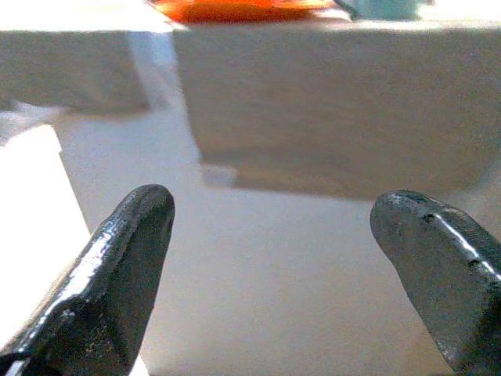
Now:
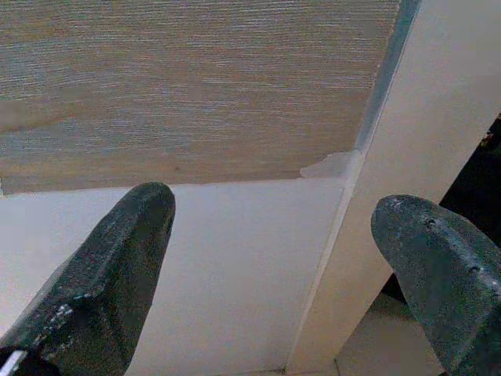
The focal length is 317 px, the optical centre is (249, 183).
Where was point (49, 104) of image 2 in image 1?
[294, 148]
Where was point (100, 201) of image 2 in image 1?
[285, 212]
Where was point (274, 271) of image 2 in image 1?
[380, 301]
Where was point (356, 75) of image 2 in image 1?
[482, 162]
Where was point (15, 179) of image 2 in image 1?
[245, 187]
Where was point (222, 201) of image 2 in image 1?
[364, 229]
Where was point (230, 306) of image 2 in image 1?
[331, 328]
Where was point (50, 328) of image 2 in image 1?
on the gripper
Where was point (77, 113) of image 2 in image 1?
[306, 155]
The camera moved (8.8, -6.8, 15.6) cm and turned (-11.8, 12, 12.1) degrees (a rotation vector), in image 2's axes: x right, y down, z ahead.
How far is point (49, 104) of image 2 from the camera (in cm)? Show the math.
Match in image 1: (294, 148)
Lens distortion: small
Corrected for the turn = (294, 148) rotated by (11.8, -12, -12.1) degrees = (212, 78)
Parallax in x = 212 − 49 = 163 px
Pixels from centre = 212 − 249 = -37 px
Depth = (focal length × move right − pixels from centre × move ahead) ÷ parallax = (317 × 8.8 − (-37) × 15.6) ÷ 163 = (2789.6 − (-577.2)) ÷ 163 = 3366.8 ÷ 163 = 20.7 cm
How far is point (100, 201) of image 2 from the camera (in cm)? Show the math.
Match in image 1: (285, 212)
Lens distortion: small
Corrected for the turn = (285, 212) rotated by (11.8, -12, -12.1) degrees = (217, 146)
Parallax in x = 217 − 100 = 117 px
Pixels from centre = 217 − 249 = -32 px
Depth = (focal length × move right − pixels from centre × move ahead) ÷ parallax = (317 × 8.8 − (-32) × 15.6) ÷ 117 = (2789.6 − (-499.2)) ÷ 117 = 3288.8 ÷ 117 = 28.1 cm
